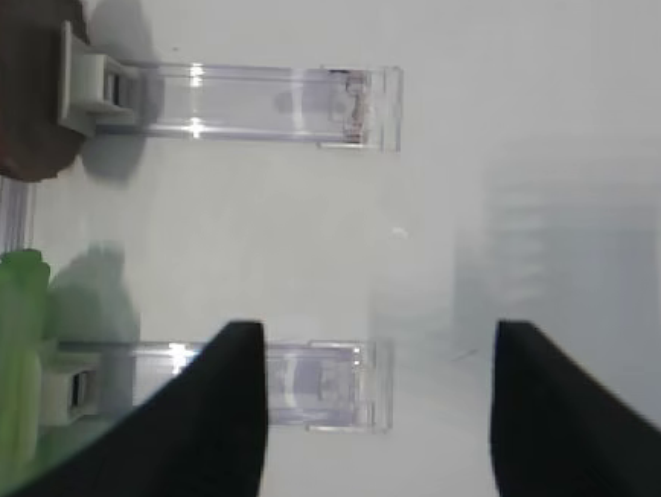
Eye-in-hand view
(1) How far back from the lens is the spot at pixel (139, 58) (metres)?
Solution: Looks like 0.345 metres.
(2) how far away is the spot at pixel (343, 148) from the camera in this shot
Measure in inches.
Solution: The depth is 13.3 inches.
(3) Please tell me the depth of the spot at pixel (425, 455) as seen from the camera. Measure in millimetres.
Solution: The depth is 334 millimetres.
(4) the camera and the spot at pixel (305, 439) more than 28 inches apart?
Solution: no
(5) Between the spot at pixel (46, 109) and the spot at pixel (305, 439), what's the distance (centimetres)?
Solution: The distance is about 17.6 centimetres.
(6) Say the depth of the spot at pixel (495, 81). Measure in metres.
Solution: Depth: 0.335 metres.
